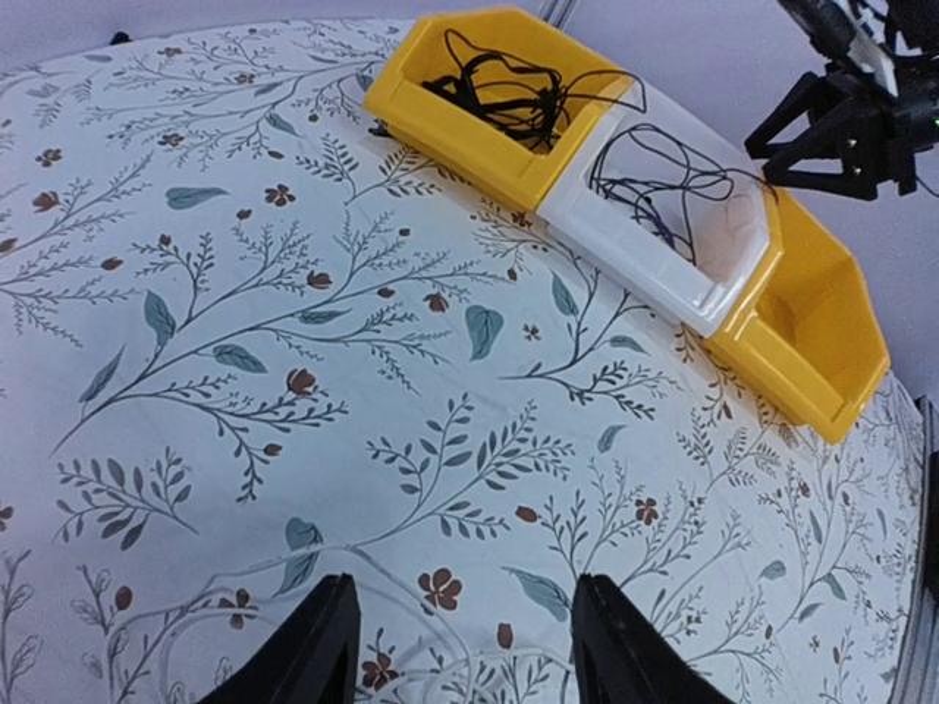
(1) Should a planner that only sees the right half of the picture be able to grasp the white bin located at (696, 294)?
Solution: yes
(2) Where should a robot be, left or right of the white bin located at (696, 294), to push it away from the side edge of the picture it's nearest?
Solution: right
